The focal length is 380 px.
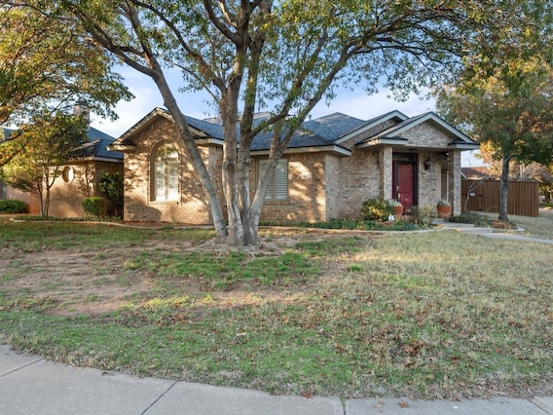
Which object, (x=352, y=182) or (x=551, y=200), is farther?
(x=551, y=200)

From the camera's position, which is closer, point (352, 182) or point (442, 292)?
point (442, 292)

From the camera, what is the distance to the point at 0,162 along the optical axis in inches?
559

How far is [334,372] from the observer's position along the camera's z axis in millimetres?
3109

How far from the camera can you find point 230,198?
9.06 metres

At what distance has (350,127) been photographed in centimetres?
1609

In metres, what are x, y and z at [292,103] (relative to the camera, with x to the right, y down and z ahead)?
(0.35, -2.31, 8.54)

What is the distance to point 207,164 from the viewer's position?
1451 centimetres

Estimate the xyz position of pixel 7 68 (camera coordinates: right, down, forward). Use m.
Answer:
(-7.82, -4.03, 10.95)

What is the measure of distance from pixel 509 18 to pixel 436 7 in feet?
4.79

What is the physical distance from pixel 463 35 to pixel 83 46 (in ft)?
34.2

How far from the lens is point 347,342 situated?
146 inches

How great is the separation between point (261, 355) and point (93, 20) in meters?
8.45

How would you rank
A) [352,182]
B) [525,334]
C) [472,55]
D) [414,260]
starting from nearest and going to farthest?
[525,334]
[414,260]
[472,55]
[352,182]

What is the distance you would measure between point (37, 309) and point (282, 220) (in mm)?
10959

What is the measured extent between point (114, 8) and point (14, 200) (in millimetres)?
17609

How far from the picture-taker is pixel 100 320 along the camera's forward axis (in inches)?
169

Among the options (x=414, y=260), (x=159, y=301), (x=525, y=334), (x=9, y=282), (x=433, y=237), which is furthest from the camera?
(x=433, y=237)

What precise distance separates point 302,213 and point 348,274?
826 cm

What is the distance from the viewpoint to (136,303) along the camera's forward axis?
16.2 ft

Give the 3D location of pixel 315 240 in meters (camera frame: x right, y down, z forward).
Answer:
(1.10, 0.91, 10.72)

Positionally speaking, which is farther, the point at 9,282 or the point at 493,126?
the point at 493,126

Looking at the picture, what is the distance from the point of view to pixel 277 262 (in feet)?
24.7
